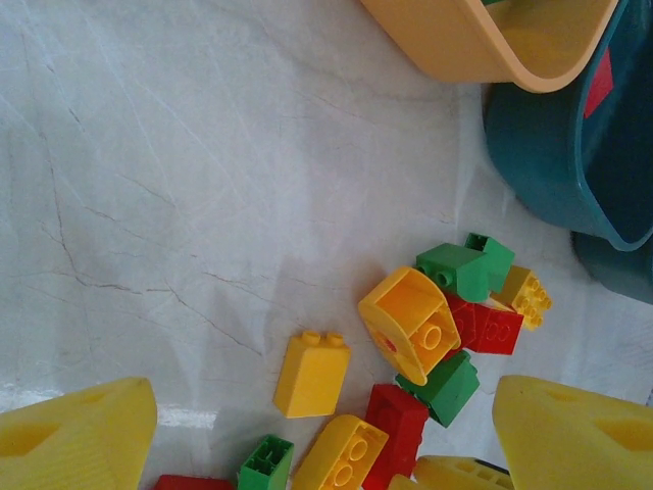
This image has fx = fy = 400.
Comparing the green brick at <500, 255> and the orange lego at <404, 311>, the object at the greater distance from the gripper's fingertips is the green brick.
In this photo, the way the green lego at <266, 469> must go, left or right, to reach the orange lego at <404, 311> is right.
the location of the green brick at <500, 255> relative to the yellow brick at <316, 362>, in camera left/right, up/down, forward/back: 5.0 in to the right, 2.1 in up and 2.8 in forward
